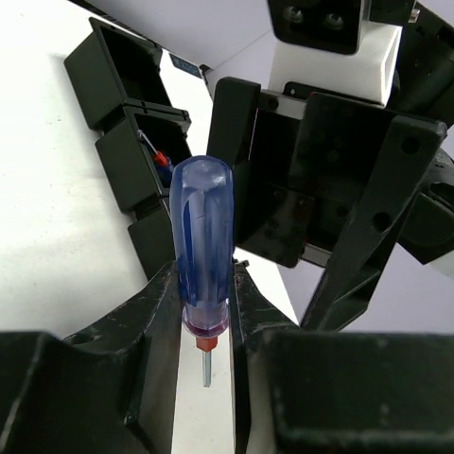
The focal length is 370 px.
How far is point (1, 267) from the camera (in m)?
0.34
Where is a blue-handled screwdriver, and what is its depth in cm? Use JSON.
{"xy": [201, 236], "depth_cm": 10.8}
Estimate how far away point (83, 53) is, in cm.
47.4
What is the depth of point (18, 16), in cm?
46.0
